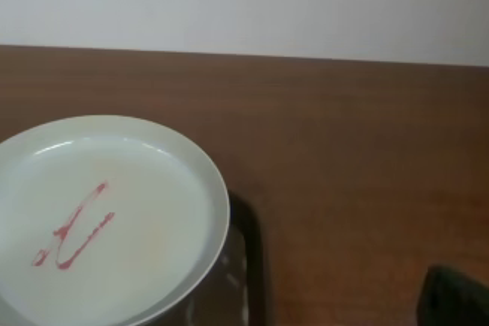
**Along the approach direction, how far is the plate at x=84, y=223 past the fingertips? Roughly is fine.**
199 millimetres

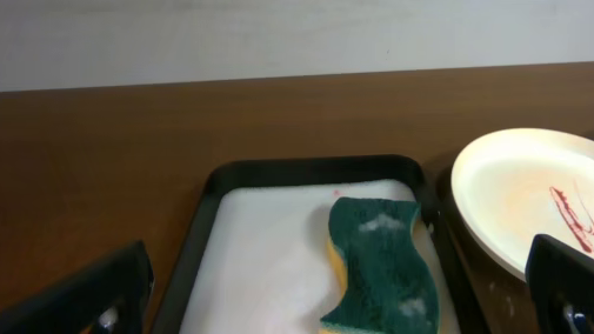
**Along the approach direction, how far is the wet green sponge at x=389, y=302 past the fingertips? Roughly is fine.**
87 millimetres

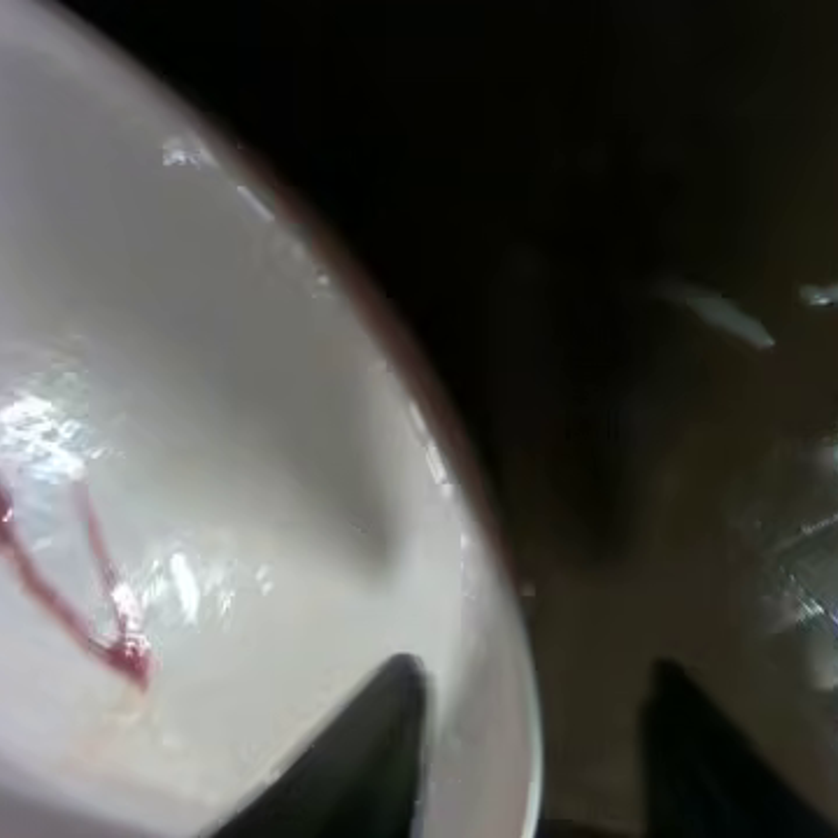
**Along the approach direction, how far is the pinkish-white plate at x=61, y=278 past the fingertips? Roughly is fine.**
24 millimetres

